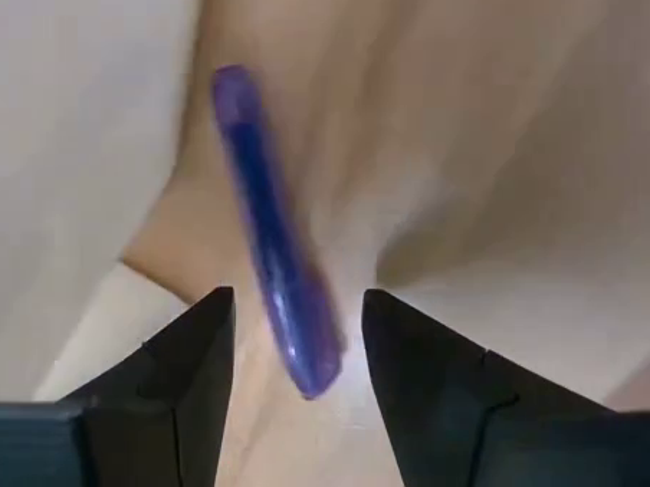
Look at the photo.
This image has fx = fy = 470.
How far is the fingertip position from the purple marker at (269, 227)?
roughly 2.2 centimeters

